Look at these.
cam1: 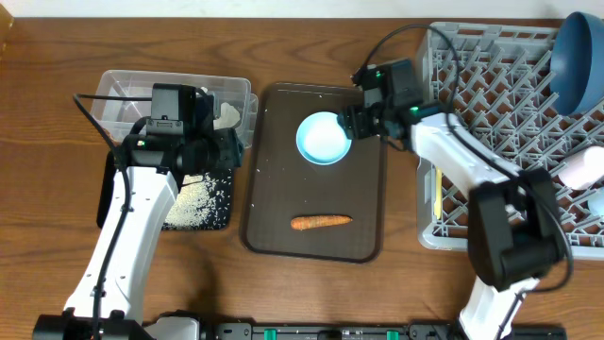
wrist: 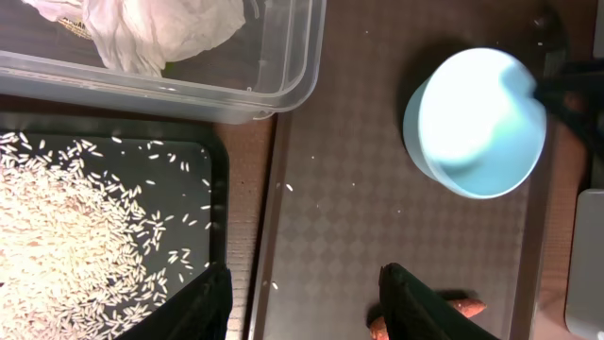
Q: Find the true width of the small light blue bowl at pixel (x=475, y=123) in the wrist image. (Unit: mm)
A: approx. 107 mm
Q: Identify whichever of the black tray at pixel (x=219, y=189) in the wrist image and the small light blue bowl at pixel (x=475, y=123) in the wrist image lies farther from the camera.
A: the small light blue bowl
